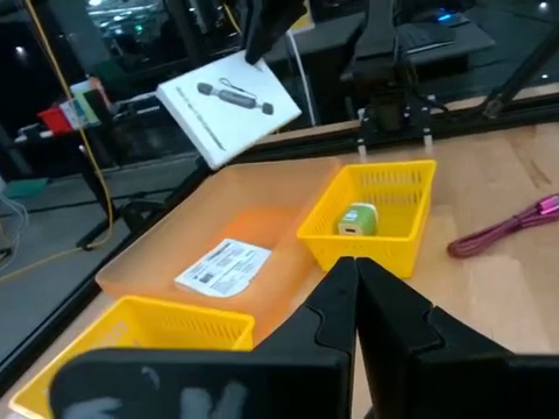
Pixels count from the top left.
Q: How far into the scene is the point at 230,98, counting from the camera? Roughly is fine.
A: 35 centimeters
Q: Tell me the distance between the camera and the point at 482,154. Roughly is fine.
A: 50 centimeters
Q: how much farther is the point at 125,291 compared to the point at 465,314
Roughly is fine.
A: 7 centimeters
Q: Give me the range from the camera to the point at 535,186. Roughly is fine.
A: 40 centimeters
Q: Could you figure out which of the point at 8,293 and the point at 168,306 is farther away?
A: the point at 8,293
